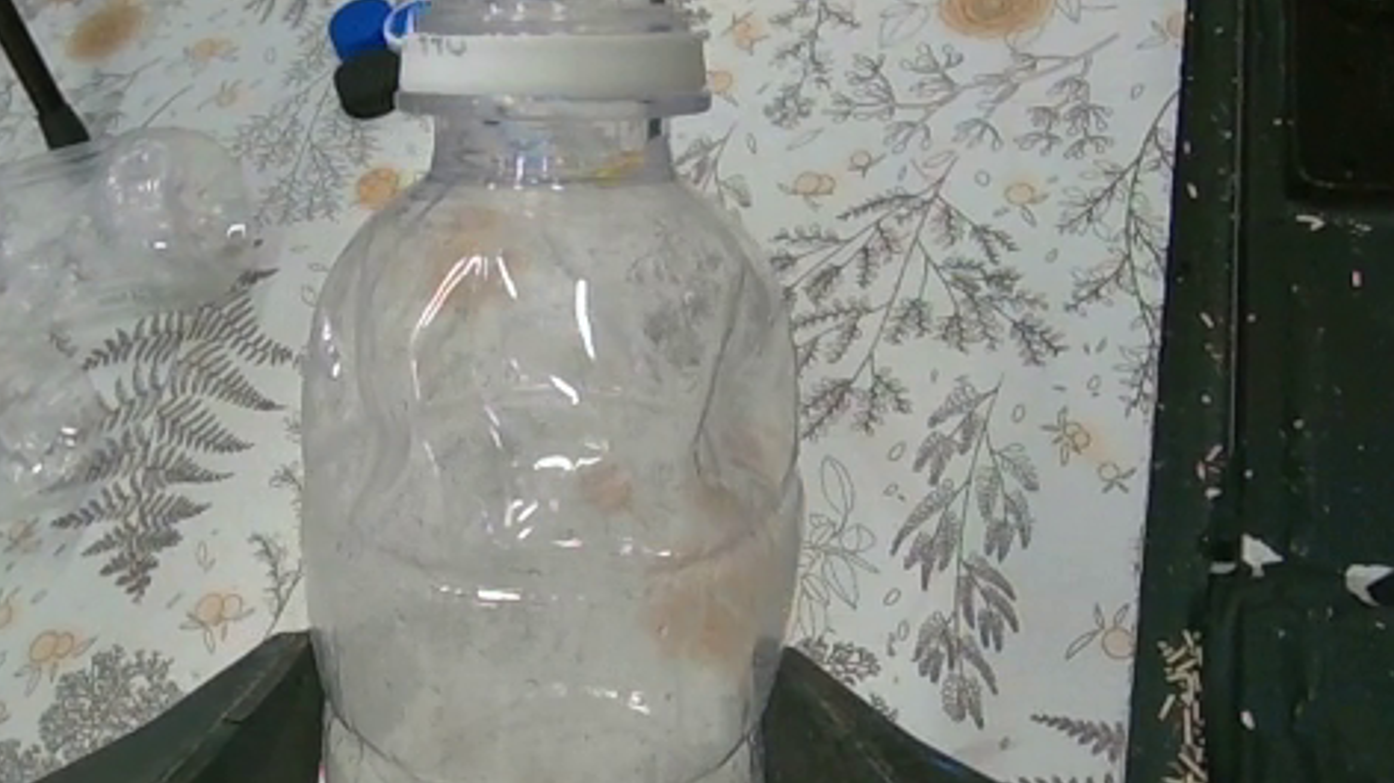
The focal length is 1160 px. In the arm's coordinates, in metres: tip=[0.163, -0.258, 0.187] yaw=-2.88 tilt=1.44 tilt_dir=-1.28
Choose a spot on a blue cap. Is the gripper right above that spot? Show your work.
Blue cap: at (358, 22)
Where the gripper would land: (539, 667)
Gap right in the picture: about -0.118 m
Gap up in the picture: about 0.376 m
Picture right, in the arm's axes = (cos(yaw), sin(yaw)) = (cos(-2.88), sin(-2.88)) = (-0.966, -0.259)
Picture up, in the arm's axes = (-sin(yaw), cos(yaw)) = (0.259, -0.966)
Move = gap right * picture right + gap up * picture up = -0.118 * (-0.966, -0.259) + 0.376 * (0.259, -0.966) = (0.211, -0.333) m
Target = tip + move = (0.163, -0.258) + (0.211, -0.333) = (0.374, -0.591) m
Length of the move = sqrt(0.211^2 + (-0.333)^2) = 0.394 m
Lined up (within 0.02 m)? 0.394 >= 0.02, so no
